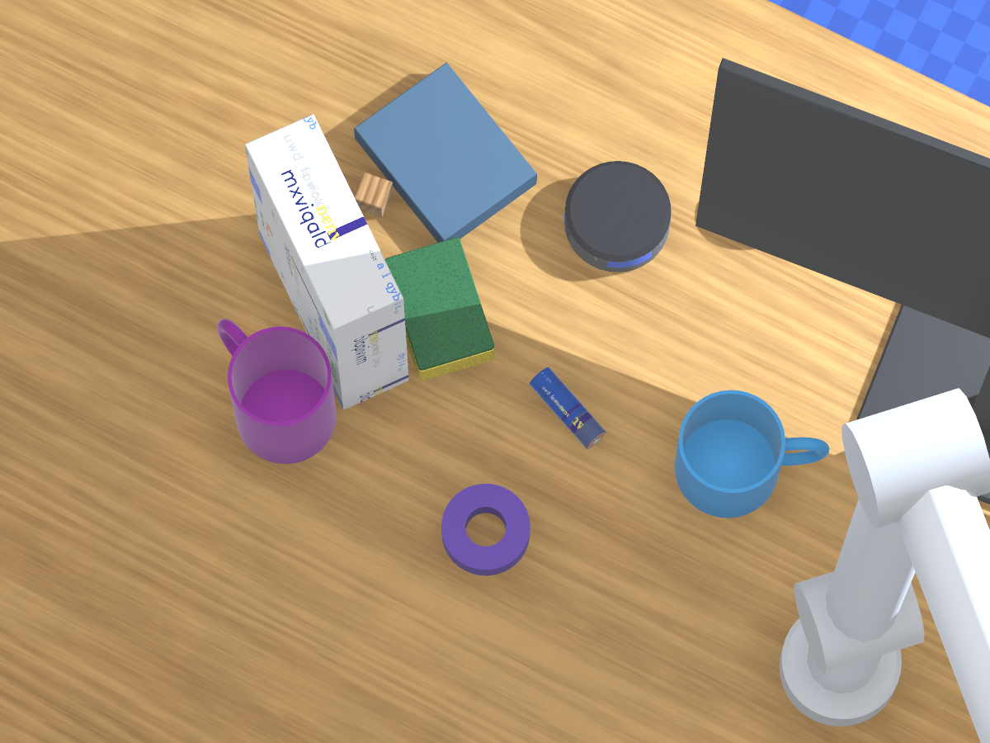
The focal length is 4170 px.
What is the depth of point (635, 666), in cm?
326.0
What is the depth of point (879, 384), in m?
3.316
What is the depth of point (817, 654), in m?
3.075
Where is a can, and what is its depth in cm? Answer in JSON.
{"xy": [617, 216], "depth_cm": 333.0}
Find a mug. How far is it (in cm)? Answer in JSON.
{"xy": [280, 391], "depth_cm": 332.0}
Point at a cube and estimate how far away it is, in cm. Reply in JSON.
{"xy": [373, 194], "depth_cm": 334.6}
